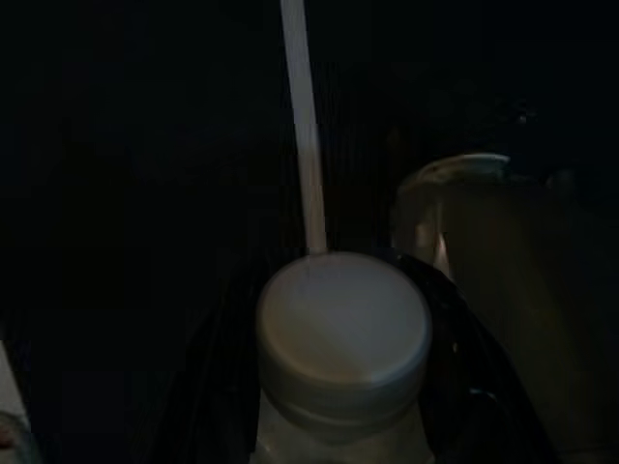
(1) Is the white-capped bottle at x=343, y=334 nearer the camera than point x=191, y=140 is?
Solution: Yes
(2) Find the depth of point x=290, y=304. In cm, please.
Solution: 7.9 cm
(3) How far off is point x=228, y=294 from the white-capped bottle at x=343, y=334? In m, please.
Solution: 0.027 m
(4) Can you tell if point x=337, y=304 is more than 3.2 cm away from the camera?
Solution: Yes
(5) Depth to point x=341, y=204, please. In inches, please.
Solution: 22.0 in
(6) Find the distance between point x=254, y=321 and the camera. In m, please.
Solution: 0.080 m
